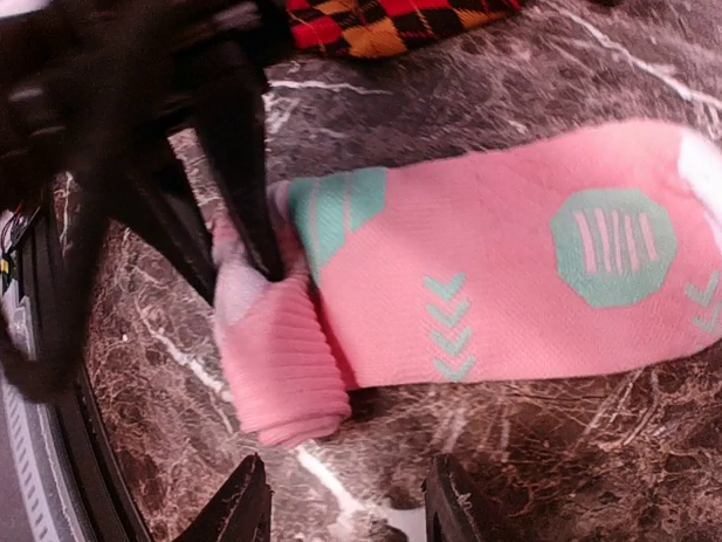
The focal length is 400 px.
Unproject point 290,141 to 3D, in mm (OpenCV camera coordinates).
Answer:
(-38, -71, 210)

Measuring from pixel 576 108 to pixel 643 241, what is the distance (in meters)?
0.076

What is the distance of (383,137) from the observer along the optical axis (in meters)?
0.185

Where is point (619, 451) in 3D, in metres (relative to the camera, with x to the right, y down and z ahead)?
(0.082, 0.057, 0.100)

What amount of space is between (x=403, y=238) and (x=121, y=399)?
0.175 m

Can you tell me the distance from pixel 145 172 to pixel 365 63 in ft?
0.497

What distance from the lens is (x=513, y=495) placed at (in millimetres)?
108

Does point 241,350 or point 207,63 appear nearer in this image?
point 207,63

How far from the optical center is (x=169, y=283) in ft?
0.667

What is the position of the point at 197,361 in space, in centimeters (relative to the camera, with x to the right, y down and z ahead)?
(-7.7, 4.3, 17.5)

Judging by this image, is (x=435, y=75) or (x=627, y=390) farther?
(x=435, y=75)

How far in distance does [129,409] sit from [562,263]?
212mm

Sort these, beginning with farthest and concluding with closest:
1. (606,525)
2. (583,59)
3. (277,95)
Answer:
(277,95), (583,59), (606,525)

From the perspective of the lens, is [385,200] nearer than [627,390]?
No

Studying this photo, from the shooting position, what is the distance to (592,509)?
96 mm

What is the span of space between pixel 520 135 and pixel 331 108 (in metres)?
0.104

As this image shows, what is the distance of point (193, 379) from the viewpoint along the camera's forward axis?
0.172m

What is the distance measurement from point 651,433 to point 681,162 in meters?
0.095

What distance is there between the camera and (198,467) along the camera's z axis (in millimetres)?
152

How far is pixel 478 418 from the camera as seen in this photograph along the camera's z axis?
12.2 cm

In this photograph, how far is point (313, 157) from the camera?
0.650 feet

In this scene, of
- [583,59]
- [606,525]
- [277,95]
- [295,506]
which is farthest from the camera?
[277,95]

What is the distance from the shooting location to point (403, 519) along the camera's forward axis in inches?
4.60
